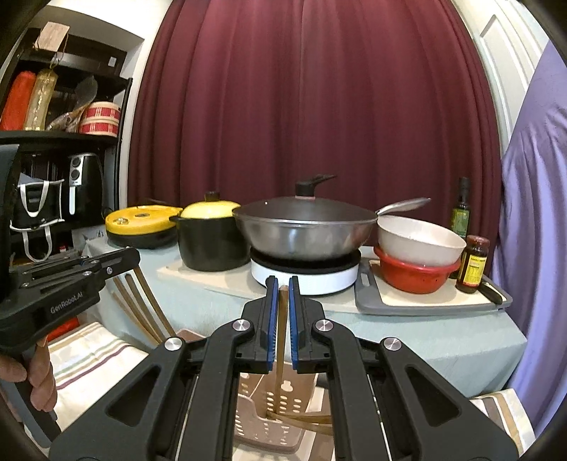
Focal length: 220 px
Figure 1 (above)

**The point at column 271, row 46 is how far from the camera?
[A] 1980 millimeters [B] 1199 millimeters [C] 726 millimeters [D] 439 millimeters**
C

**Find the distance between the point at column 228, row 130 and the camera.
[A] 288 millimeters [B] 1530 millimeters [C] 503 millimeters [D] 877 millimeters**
D

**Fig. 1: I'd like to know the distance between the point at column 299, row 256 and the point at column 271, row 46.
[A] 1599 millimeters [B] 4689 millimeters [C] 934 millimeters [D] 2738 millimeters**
C

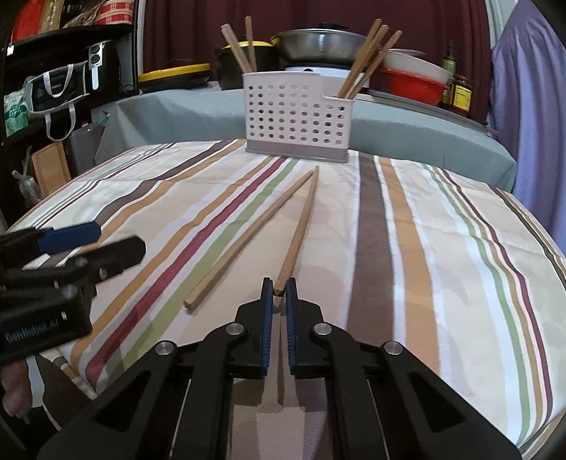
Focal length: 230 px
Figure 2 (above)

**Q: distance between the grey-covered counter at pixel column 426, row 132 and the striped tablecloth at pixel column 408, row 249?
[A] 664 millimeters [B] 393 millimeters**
B

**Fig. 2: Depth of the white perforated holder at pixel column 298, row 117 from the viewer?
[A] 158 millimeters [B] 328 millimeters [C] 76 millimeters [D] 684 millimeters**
B

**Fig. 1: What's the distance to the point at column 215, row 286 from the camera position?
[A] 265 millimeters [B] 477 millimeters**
B

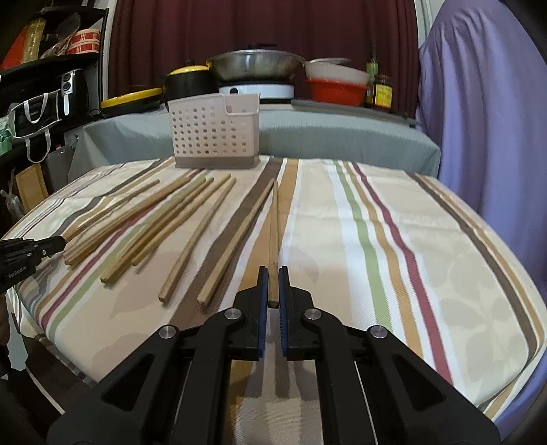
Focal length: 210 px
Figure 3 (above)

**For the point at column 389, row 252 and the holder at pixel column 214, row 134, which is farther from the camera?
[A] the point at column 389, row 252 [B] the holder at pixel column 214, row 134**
B

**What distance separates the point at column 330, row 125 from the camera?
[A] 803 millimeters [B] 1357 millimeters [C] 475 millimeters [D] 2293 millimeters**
C

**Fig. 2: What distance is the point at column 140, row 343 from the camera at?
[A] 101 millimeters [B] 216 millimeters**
A

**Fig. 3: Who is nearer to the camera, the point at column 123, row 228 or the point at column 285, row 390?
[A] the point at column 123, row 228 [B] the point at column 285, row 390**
B

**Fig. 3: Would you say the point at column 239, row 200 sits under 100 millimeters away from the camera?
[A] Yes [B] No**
B

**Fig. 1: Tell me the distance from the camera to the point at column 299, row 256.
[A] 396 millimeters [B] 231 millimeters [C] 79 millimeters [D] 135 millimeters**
A

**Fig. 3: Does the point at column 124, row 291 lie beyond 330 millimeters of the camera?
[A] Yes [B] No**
B

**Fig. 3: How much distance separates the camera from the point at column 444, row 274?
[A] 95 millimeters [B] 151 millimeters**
B

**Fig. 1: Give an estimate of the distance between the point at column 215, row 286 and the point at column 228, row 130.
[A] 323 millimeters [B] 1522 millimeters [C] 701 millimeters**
C

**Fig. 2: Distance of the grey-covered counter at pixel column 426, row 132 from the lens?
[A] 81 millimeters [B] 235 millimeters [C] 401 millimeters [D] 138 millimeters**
C

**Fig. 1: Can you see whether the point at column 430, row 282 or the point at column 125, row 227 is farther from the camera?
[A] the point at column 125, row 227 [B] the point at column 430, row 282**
A

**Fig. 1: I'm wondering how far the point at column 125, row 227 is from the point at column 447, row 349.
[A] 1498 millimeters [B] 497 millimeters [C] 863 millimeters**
C

